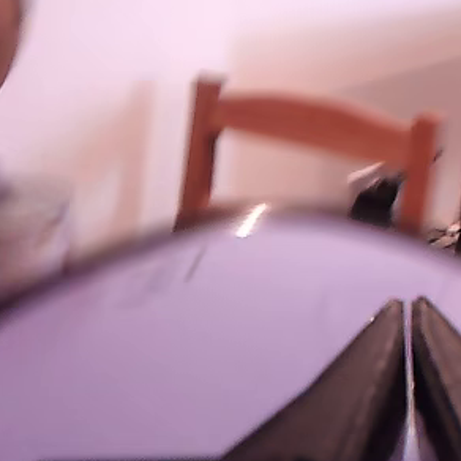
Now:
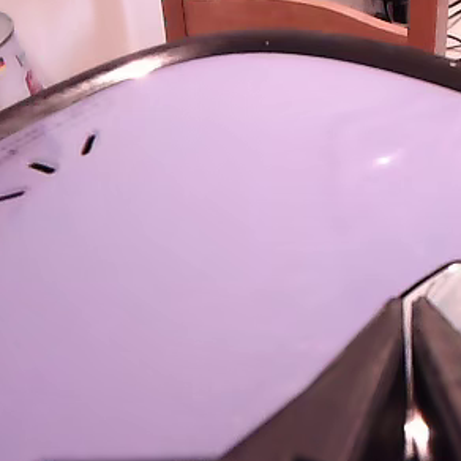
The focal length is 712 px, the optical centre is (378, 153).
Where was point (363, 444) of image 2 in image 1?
on the gripper
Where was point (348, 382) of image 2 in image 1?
on the gripper
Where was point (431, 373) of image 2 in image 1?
on the gripper
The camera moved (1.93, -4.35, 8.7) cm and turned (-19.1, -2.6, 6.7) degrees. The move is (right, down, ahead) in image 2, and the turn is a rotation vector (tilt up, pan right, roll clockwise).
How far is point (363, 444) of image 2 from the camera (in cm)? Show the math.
Match in image 1: it moves with the camera, so can't triangulate
Depth by eye ≈ 8.5 cm
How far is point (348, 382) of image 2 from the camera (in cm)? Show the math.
Match in image 1: it moves with the camera, so can't triangulate
Depth by eye ≈ 9.8 cm
